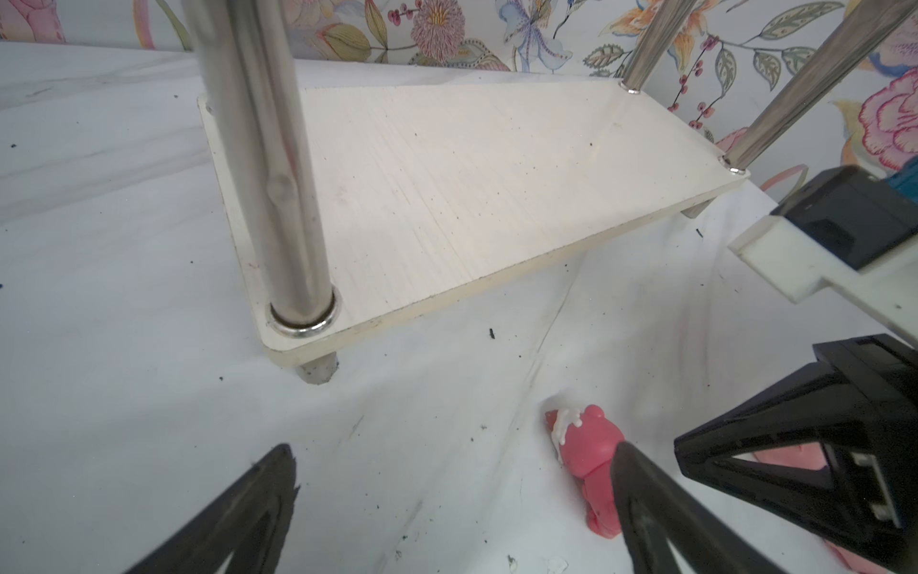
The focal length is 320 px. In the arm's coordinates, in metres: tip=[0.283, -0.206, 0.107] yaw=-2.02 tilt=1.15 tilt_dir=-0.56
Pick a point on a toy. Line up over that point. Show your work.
Toy: pixel (588, 437)
Going straight down, the gripper lands at: (407, 504)
Offset right in the image ≈ 0.098 m
Offset up in the image ≈ 0.029 m
Image right, in the arm's axes = (cos(yaw), sin(yaw)) = (cos(-2.02), sin(-2.02)) = (-0.434, -0.901)
Image up, in the arm's axes = (-sin(yaw), cos(yaw)) = (0.901, -0.434)
Move = offset right × image right + offset up × image up = 0.098 × (-0.434, -0.901) + 0.029 × (0.901, -0.434) = (-0.016, -0.101) m
New position = tip + move = (0.283, -0.206) + (-0.016, -0.101) = (0.267, -0.307) m
Distance to move = √((-0.016)² + (-0.101)²) = 0.102 m
Lined up to begin with (within 0.02 m)? 0.102 ≥ 0.02, so no
